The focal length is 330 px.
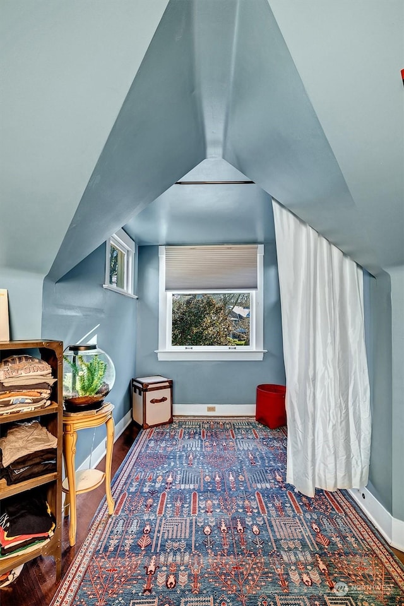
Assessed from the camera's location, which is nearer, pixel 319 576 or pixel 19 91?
pixel 19 91

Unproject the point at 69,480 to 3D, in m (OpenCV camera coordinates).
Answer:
(-0.76, 1.01, 1.89)

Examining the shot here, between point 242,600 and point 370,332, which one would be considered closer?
point 242,600

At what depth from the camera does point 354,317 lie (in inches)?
90.4

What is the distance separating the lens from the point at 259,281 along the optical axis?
14.6ft

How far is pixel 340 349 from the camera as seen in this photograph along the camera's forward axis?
2.32 metres

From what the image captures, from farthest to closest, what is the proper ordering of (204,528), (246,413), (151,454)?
(246,413) → (151,454) → (204,528)

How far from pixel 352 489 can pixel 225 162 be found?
8.22ft

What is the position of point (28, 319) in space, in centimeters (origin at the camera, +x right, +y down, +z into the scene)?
(-102, 9, 194)

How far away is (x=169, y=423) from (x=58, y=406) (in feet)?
8.22

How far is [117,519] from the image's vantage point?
2.10 metres

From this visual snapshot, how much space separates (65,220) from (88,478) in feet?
5.20

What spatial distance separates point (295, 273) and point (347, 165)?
43.1 inches

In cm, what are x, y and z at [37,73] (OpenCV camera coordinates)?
(-53, -74, 106)

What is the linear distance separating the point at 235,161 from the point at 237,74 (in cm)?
67

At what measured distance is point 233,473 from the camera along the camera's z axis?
8.94ft

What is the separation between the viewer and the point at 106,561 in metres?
1.74

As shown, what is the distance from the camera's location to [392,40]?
991 millimetres

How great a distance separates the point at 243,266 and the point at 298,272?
2.06 meters

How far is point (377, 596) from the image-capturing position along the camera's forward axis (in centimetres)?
154

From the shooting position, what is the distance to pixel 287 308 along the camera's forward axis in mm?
2434

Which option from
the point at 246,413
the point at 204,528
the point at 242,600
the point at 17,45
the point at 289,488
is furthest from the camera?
the point at 246,413

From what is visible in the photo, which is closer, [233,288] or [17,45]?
[17,45]
